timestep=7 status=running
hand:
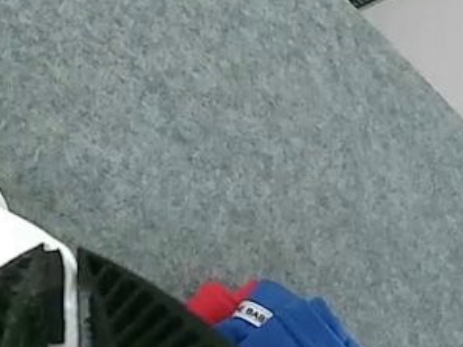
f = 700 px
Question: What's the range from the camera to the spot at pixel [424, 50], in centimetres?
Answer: Looks like 115.9 centimeters.

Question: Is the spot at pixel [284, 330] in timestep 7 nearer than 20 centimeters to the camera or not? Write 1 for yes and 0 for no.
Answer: 0

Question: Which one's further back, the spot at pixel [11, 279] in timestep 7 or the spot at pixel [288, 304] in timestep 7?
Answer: The spot at pixel [288, 304] in timestep 7, it's more distant.

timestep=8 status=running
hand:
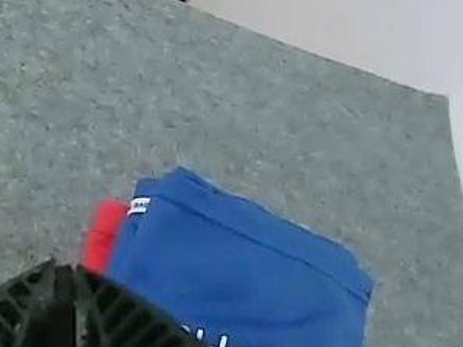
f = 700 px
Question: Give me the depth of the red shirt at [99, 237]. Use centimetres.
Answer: The depth is 43.1 centimeters.

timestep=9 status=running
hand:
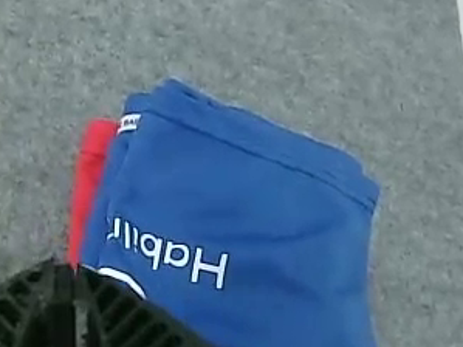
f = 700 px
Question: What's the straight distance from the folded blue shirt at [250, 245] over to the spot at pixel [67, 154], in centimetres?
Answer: Around 12.4 centimeters, point to point.

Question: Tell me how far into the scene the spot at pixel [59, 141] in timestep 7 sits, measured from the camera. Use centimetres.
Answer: Looks like 35.8 centimeters.

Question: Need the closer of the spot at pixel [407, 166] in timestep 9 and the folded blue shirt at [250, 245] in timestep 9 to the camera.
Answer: Looks like the folded blue shirt at [250, 245] in timestep 9.

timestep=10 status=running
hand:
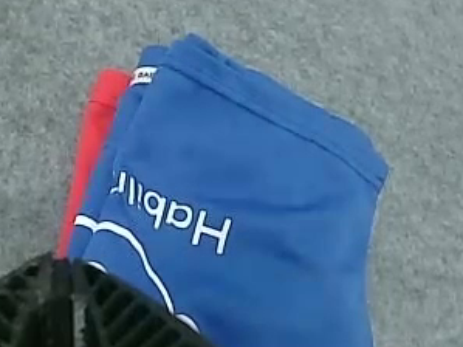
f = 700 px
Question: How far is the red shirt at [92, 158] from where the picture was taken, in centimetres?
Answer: About 38.6 centimeters from the camera.

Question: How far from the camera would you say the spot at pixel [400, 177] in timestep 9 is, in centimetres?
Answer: Depth: 57.8 centimeters.

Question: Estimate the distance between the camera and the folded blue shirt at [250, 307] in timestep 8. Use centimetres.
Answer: Around 42.5 centimeters.

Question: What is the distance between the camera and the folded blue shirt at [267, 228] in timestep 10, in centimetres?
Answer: The camera is 39.3 centimeters from the folded blue shirt at [267, 228] in timestep 10.

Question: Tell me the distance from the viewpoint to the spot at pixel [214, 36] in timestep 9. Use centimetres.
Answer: I'd estimate 53.7 centimeters.

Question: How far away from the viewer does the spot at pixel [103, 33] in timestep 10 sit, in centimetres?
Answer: Looks like 44.0 centimeters.

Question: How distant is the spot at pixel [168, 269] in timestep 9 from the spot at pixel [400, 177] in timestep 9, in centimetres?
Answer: I get 25.9 centimeters.

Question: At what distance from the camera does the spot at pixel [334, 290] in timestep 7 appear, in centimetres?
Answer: I'd say 45.8 centimeters.

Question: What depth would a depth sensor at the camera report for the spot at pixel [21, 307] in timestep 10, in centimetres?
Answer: Roughly 11.5 centimeters from the viewpoint.

